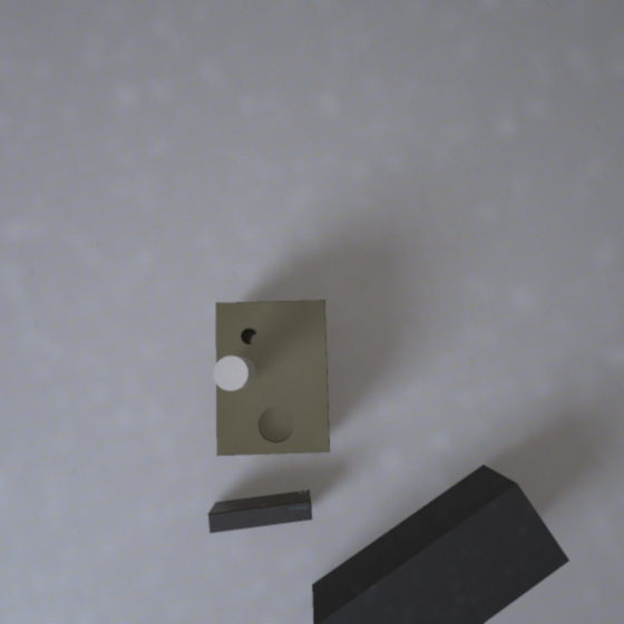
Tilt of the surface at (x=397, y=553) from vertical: 0°
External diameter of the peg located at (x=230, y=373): 0.7 inches
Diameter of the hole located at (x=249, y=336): 0.4 inches
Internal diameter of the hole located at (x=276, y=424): 0.9 inches
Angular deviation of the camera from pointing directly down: 6°
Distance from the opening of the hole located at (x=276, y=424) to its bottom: 0.2 inches
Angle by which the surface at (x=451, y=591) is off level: 0°
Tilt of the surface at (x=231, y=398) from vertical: 90°
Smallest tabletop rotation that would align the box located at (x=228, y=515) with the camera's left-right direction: 7°
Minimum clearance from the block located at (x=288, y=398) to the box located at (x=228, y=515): 1.4 inches
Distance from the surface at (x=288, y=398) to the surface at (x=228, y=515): 3.7 inches
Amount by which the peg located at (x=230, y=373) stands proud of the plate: 1.6 inches
